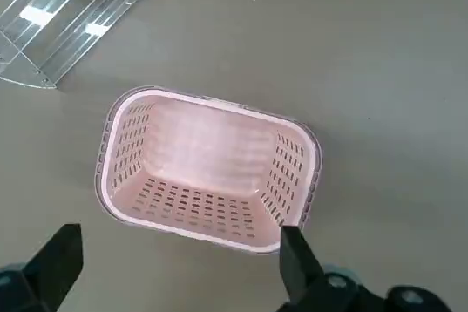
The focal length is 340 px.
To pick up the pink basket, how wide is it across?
20.0 cm
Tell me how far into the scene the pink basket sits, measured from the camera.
63.7 cm
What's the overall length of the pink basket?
29.6 cm
